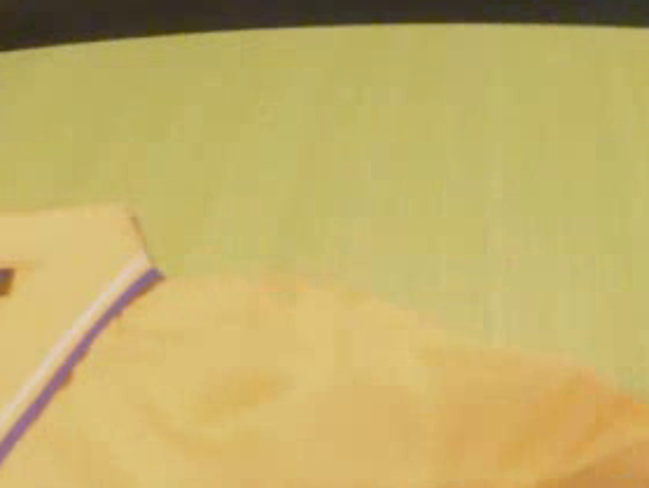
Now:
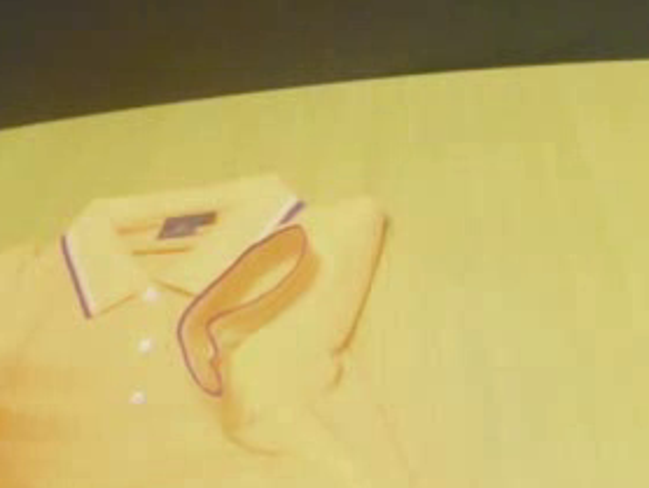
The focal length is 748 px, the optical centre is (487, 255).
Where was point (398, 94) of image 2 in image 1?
[375, 58]
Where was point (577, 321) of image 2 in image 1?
out of view
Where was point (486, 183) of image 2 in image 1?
[506, 265]
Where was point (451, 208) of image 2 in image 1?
[427, 323]
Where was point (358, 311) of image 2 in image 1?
out of view
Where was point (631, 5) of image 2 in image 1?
out of view
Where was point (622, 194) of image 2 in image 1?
out of view
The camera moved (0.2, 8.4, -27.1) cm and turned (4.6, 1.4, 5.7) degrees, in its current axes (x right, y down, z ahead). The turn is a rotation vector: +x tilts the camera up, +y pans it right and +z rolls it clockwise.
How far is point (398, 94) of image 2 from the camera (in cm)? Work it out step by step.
Same point in image 1: (375, 58)
Lens distortion: too large to triangulate
Depth by eye ≈ 65.5 cm
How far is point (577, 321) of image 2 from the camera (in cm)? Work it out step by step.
Same point in image 1: out of view, so can't triangulate
Depth by eye ≈ 42.2 cm
